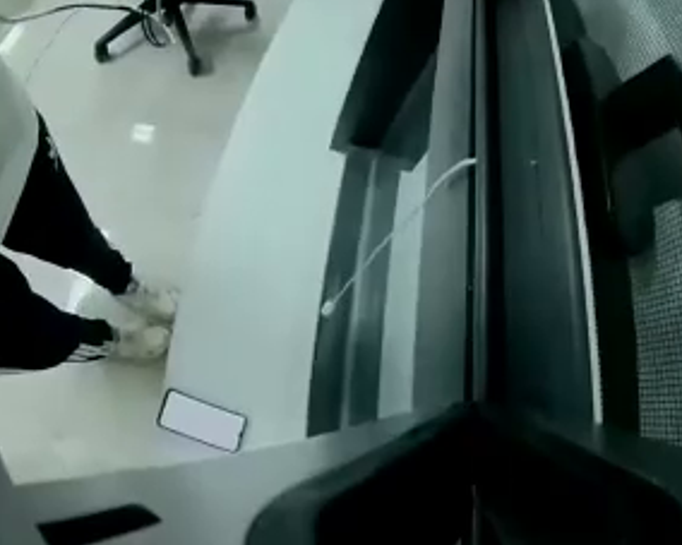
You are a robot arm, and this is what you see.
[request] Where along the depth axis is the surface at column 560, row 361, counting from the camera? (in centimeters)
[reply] 10.0
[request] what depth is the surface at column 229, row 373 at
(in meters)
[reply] 0.809
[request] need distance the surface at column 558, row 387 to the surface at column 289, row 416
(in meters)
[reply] 0.759
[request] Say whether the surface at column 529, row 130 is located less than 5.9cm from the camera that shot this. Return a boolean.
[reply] false
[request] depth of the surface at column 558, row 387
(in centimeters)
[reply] 10.0
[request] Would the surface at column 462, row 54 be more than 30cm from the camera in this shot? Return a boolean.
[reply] false
